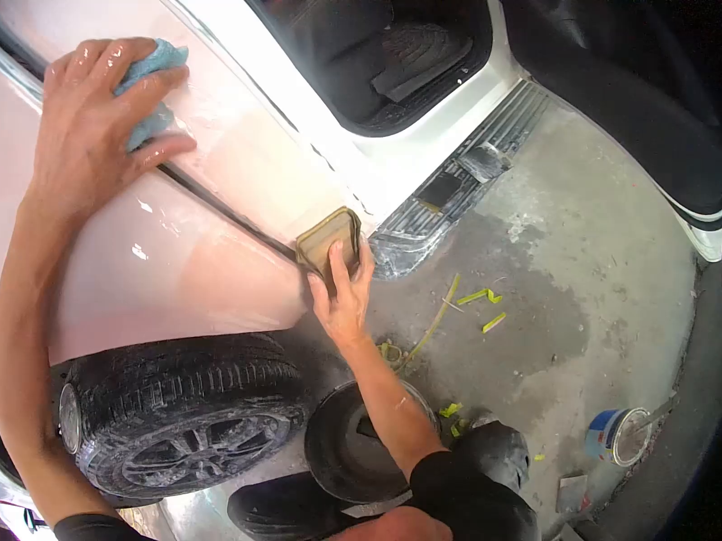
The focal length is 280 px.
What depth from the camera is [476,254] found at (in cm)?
95.4

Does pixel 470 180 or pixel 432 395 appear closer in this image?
pixel 470 180

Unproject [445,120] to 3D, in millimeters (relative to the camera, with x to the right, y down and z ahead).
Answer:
(208, -345, 558)

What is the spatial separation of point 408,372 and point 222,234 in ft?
2.49

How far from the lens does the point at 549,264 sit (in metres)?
0.82

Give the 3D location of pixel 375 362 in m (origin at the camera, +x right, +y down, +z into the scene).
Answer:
(0.024, 0.143, 0.414)

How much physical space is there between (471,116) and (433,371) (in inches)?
29.33

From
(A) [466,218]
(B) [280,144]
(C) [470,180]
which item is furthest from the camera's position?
(A) [466,218]

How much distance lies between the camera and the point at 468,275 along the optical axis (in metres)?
0.93

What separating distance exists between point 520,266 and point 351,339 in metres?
0.76

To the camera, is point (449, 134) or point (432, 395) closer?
point (449, 134)

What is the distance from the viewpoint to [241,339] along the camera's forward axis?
551 mm

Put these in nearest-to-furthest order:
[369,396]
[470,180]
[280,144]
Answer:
1. [280,144]
2. [369,396]
3. [470,180]

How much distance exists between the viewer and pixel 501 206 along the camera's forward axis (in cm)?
97.4

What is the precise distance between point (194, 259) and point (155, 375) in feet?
0.92

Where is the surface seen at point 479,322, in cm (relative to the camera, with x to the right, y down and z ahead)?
(39.4, 16.5, 84.2)

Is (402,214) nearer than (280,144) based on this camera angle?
No

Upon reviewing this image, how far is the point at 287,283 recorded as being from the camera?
389 mm

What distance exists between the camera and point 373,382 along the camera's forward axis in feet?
1.33

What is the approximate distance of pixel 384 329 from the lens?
927mm

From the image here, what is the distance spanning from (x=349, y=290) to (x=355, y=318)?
0.05 m

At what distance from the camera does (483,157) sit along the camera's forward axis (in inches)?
25.32

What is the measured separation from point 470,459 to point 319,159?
1.440ft
